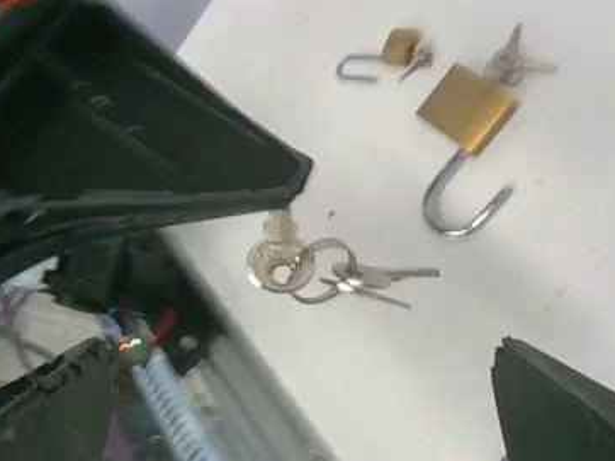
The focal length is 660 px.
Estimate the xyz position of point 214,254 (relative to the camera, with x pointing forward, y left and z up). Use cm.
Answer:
(65.4, 9.1, -2.4)

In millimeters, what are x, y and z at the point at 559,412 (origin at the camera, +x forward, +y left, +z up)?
(106, -41, -30)

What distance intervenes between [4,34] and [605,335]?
37.3 centimetres

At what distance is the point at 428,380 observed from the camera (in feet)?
1.54

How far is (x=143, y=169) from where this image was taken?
18.7cm

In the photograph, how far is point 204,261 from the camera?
66.0cm

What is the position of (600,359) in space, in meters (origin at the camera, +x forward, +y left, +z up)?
(0.404, -0.182, -0.080)

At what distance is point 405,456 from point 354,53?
362 millimetres

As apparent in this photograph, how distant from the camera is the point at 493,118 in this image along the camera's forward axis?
49.1cm

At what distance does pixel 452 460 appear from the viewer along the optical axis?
0.44 meters

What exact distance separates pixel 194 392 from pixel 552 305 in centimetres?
34.0

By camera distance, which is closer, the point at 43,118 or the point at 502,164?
the point at 43,118

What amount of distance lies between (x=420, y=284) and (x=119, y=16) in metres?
0.36

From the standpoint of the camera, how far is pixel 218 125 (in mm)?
194

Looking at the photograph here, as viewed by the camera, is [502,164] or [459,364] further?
[502,164]

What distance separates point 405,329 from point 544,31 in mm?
248

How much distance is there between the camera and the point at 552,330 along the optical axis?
0.43 metres

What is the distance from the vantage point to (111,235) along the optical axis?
0.653ft

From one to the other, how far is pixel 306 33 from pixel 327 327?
0.30m

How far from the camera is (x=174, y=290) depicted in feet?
2.15

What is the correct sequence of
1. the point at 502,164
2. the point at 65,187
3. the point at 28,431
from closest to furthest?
the point at 28,431 < the point at 65,187 < the point at 502,164

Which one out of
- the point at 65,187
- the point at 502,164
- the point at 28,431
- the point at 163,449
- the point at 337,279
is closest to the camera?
the point at 28,431

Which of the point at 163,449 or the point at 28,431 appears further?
the point at 163,449
